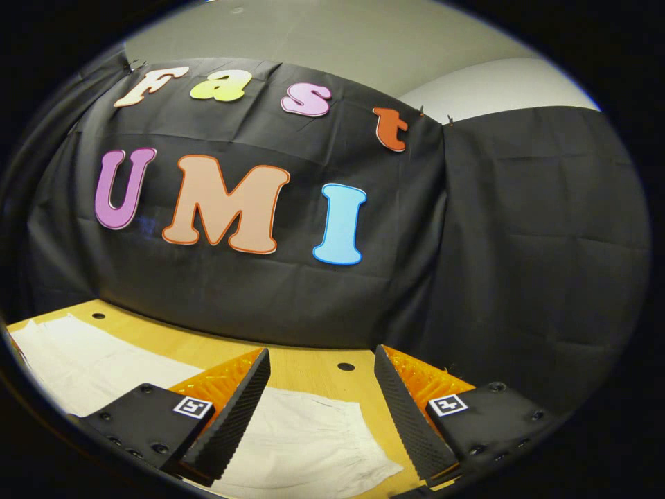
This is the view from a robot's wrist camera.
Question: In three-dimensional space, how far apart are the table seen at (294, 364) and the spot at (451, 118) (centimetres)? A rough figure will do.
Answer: 156 cm

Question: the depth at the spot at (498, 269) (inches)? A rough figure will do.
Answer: 26 in

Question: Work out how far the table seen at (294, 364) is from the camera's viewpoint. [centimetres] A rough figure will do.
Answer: 55 cm

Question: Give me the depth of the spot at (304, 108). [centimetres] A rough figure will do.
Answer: 63 cm

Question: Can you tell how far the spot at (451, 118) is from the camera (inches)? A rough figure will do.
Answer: 38 in

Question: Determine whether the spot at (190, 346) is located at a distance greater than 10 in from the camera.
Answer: yes

